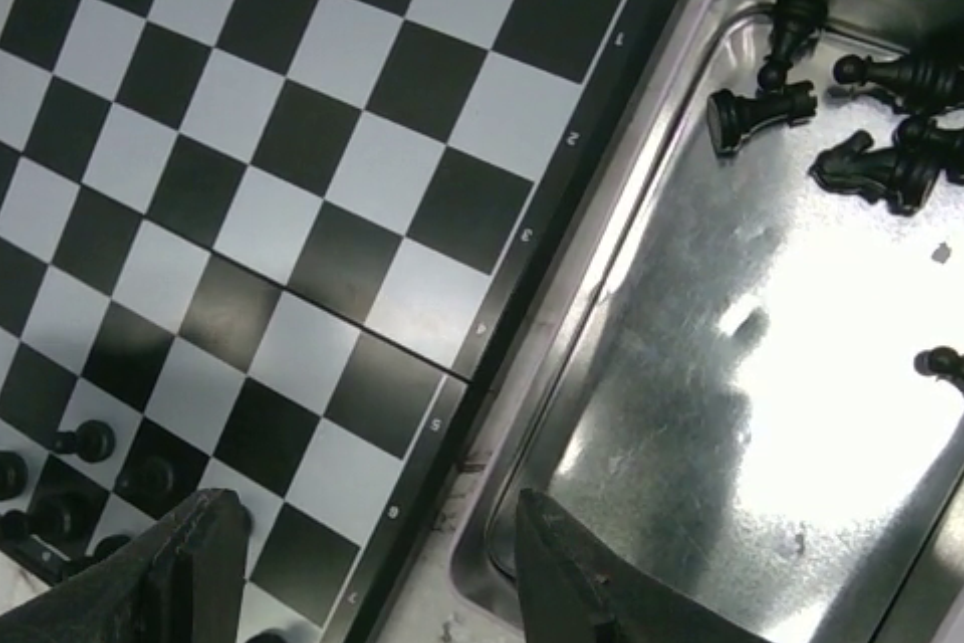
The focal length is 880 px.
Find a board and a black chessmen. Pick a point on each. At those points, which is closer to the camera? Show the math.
Board: at (256, 115), depth ≈ 29.8 cm
Black chessmen: at (742, 115), depth ≈ 25.0 cm
Comparison: 25.0 < 29.8
Closer: black chessmen
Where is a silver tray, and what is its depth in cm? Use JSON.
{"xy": [730, 426], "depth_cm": 25.9}
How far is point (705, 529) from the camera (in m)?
0.261
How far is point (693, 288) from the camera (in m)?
0.263
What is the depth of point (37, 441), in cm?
32.9
